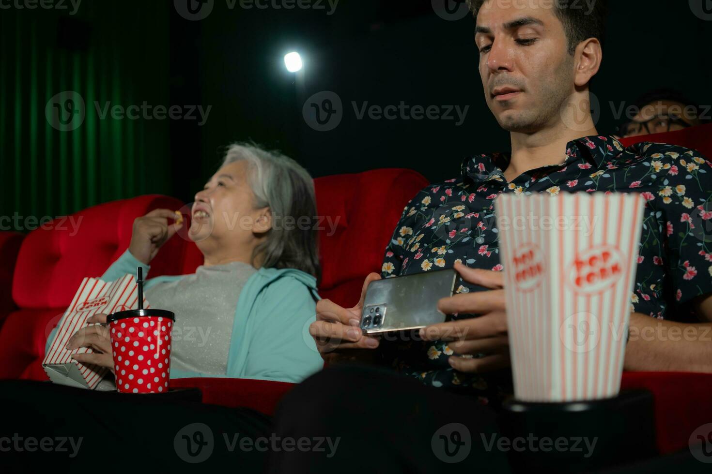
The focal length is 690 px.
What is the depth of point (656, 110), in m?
1.793
